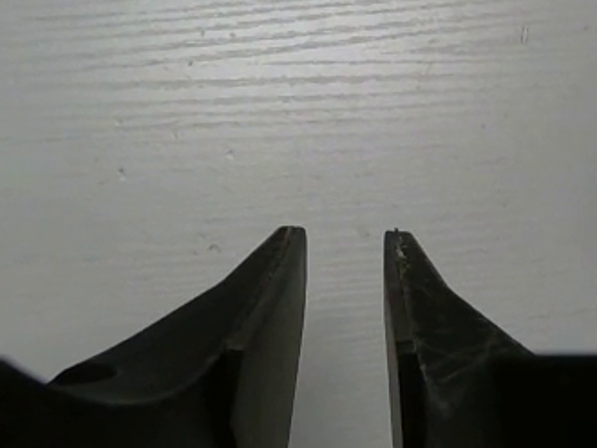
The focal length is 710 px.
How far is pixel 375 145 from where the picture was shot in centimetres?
26.3

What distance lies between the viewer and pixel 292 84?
0.261 meters

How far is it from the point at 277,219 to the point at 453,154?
0.231ft

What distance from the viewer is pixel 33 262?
25.8cm

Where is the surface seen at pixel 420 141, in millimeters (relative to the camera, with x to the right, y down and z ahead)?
(46, -31, 264)

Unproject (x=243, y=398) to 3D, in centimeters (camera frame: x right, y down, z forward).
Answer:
(-0.7, 2.2, 9.5)

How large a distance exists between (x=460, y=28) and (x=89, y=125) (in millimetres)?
142

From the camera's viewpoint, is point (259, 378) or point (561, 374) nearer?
point (561, 374)

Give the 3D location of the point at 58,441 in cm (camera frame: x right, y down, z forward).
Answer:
(-1.6, 1.4, 4.9)

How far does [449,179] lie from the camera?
0.265 metres

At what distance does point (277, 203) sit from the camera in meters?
0.262

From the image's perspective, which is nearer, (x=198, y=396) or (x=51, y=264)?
(x=198, y=396)

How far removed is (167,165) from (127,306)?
0.052m

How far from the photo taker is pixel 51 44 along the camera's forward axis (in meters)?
0.256

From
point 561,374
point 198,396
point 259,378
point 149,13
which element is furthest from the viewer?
point 149,13

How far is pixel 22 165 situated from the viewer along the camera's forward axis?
10.12 inches

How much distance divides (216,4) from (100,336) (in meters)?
0.126

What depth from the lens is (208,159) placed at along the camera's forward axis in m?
0.260

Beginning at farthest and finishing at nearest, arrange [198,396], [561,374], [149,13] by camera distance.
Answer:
1. [149,13]
2. [198,396]
3. [561,374]

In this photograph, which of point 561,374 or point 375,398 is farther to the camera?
point 375,398

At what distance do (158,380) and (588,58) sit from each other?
244 millimetres

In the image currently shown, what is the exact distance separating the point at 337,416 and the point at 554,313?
91 millimetres

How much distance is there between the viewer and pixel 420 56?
26.3 cm
